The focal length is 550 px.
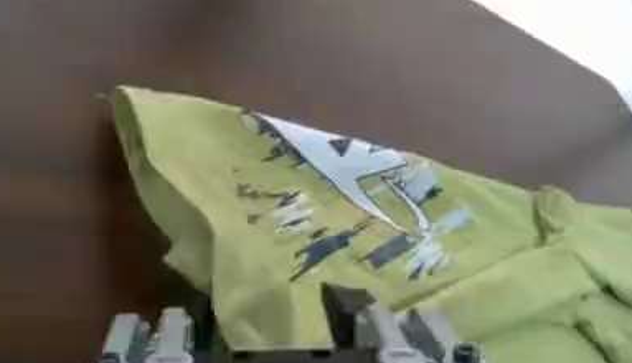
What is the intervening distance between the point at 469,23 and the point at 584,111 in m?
0.21

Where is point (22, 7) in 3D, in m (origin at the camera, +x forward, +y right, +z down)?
(0.253, -0.147, -0.087)

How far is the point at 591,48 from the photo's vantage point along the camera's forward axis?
3.972 feet

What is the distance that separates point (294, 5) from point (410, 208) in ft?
0.59

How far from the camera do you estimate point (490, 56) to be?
626 mm

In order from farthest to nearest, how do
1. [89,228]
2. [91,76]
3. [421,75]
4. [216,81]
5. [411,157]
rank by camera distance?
[421,75]
[411,157]
[216,81]
[91,76]
[89,228]

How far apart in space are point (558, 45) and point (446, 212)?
93.3 cm

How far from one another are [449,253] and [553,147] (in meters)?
0.29

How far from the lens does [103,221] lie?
222 mm

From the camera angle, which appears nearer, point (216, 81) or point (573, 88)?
point (216, 81)

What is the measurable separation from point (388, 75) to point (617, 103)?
57.2 centimetres

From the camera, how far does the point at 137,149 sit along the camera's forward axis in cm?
23.6

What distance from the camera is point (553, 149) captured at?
59.5cm

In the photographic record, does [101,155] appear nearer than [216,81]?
Yes

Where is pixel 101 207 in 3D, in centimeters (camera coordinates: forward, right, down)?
(22.5, -9.3, 1.1)

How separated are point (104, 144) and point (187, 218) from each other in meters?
0.06

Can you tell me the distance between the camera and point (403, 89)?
457mm

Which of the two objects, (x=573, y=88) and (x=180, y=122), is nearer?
(x=180, y=122)

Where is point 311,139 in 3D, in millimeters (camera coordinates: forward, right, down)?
(329, -4, -25)

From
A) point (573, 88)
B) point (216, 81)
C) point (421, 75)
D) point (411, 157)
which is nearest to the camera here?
point (216, 81)

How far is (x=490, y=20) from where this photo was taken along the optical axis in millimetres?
701

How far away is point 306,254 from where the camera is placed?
0.28 m

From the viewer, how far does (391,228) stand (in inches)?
13.46
